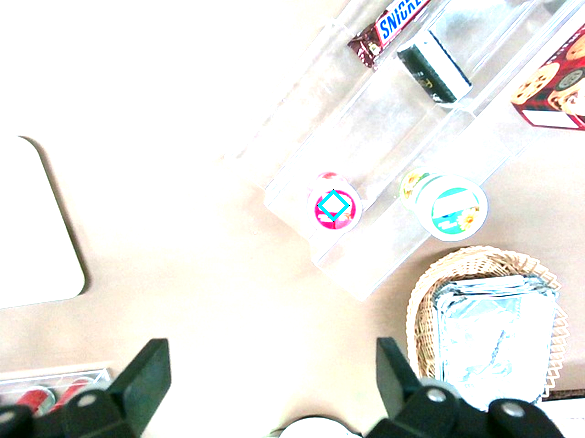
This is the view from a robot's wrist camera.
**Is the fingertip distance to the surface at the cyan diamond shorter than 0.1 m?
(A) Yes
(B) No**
(B) No

